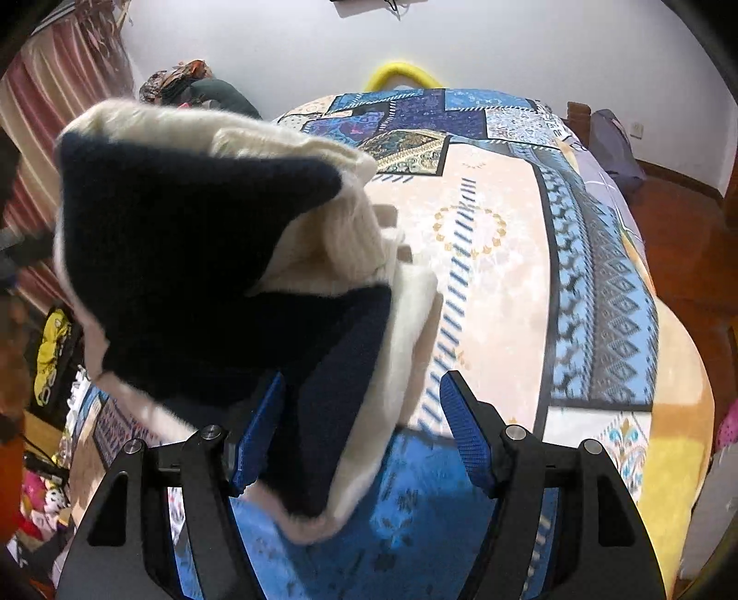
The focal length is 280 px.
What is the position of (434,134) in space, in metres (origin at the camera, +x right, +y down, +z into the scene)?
(0.098, -0.227, 0.319)

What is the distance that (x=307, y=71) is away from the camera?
1108 mm

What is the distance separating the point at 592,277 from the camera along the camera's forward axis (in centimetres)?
14.5

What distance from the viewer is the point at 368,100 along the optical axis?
582mm

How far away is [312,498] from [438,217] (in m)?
0.202

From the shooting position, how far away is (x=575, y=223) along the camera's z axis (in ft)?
0.546

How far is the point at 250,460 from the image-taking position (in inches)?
2.74

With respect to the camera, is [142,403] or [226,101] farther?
[226,101]

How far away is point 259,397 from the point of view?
0.090 meters

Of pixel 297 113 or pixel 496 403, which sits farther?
pixel 297 113

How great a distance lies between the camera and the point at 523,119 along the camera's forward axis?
1.257 ft

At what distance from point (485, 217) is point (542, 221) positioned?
0.047 metres

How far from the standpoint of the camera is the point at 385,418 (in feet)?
0.445

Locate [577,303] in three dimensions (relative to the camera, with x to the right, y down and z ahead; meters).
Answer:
(0.141, -0.001, 0.146)

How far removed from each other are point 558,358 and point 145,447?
20.5cm

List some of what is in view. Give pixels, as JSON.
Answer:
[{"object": "sweater", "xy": [184, 230]}, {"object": "yellow hoop", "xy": [401, 70]}, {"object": "striped curtain", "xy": [60, 93]}]

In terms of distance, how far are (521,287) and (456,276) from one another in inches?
1.81

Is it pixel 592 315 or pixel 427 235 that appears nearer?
pixel 592 315
